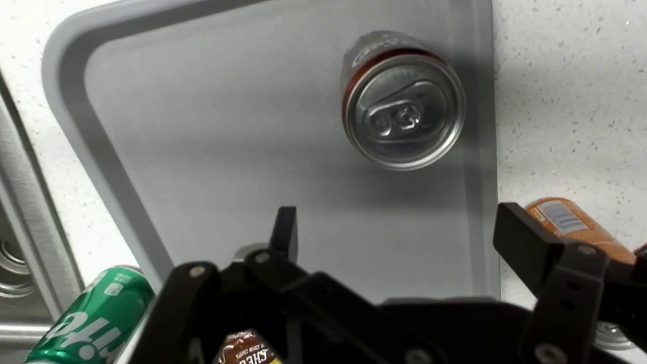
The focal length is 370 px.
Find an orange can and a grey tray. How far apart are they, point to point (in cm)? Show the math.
Orange can: at (556, 211), depth ≈ 29.7 cm
Grey tray: at (192, 84), depth ≈ 26.6 cm
Difference across the image ≈ 29.7 cm
Depth difference = 29.7 - 26.6 = 3.1 cm
Total distance = sqrt(difference across the image^2 + depth difference^2) = sqrt(29.7^2 + 3.1^2) = 29.9 cm
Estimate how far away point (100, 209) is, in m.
0.318
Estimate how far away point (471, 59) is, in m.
0.254
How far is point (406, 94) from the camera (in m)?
0.163
